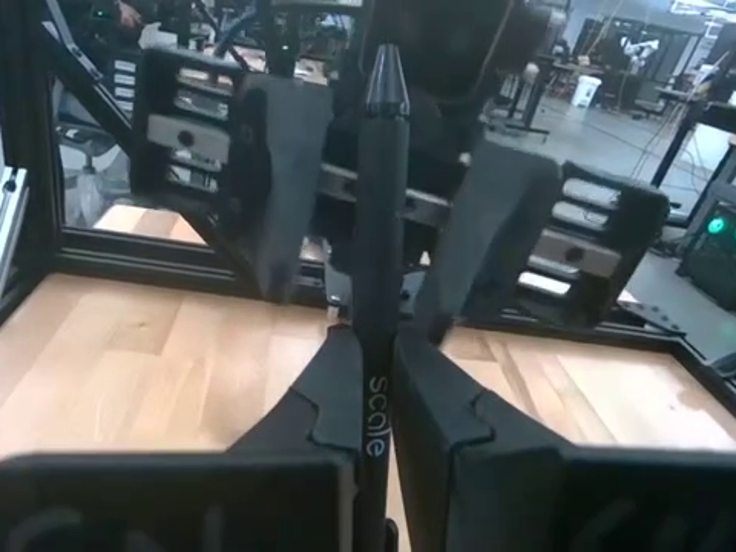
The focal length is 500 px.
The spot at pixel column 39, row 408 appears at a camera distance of 0.340 m.
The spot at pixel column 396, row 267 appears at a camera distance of 0.100 m.
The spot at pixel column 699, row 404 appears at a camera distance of 0.546 m.
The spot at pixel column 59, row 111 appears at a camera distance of 0.432 m.
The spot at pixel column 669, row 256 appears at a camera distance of 3.676 m.
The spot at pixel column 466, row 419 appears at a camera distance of 0.066 m.
